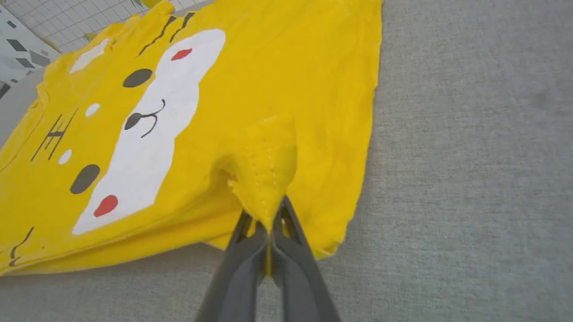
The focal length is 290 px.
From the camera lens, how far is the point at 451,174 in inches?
5.85

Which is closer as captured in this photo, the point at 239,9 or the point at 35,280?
the point at 35,280

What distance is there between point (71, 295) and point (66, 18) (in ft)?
3.993

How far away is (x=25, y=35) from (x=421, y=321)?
1.588 metres

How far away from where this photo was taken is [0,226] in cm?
24.5

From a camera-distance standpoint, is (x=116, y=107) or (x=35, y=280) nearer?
(x=35, y=280)

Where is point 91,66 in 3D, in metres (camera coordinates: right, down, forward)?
(-0.253, -0.124, 0.360)

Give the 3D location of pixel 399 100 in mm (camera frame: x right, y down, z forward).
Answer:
(66, -35, 179)

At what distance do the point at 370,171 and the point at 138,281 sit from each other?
15.9 cm

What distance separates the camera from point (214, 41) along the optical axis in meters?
0.279

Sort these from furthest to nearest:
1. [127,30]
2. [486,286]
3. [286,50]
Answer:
[127,30], [286,50], [486,286]

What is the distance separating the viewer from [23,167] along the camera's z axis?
0.287 meters

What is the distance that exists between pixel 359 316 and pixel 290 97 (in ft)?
0.433

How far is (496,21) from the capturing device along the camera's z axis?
18.9 cm

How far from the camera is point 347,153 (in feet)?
0.527

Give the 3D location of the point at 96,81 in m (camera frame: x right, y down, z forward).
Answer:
(-0.226, -0.095, 0.330)

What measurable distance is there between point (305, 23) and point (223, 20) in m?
0.109

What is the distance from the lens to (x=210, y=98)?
9.12 inches

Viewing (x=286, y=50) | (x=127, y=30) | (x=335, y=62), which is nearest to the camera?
(x=335, y=62)

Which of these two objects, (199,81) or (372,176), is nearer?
(372,176)

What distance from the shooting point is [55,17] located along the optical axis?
1.004 metres

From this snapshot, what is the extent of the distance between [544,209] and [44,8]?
141.7 cm

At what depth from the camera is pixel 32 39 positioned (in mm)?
1097
